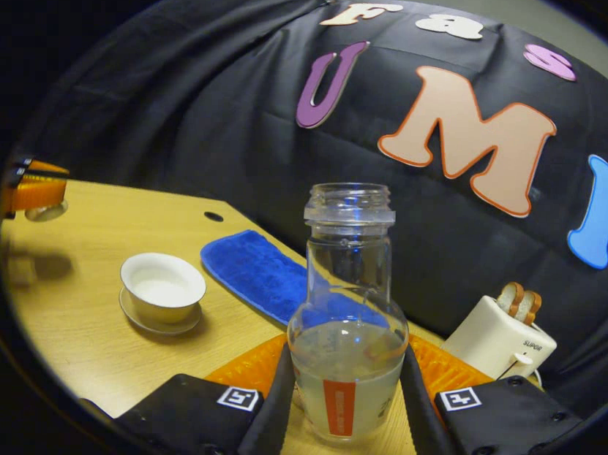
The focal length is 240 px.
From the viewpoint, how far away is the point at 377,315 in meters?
0.092

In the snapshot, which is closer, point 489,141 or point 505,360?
point 505,360

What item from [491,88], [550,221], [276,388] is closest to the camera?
[276,388]

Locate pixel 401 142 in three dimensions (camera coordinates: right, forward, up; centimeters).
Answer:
(21.3, 46.6, 22.5)

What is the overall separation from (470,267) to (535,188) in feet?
0.852

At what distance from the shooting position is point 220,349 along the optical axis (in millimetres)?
228

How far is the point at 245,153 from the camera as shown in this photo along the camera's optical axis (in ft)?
2.548

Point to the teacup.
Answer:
(162, 285)

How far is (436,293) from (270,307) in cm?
36.7

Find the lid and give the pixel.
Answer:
(45, 212)

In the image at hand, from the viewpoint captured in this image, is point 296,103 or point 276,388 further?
point 296,103

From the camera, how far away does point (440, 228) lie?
1.414 ft

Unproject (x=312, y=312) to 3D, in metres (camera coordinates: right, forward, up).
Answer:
(0.002, 0.100, -0.044)

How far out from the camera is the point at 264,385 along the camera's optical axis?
0.259 ft

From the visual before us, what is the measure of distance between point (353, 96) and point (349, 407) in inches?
26.17

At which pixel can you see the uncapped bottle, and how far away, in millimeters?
(348, 272), 92 millimeters

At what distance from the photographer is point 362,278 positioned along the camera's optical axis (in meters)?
0.092

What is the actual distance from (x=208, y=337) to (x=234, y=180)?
0.680 metres

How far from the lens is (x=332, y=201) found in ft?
0.309

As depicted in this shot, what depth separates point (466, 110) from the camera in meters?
0.375
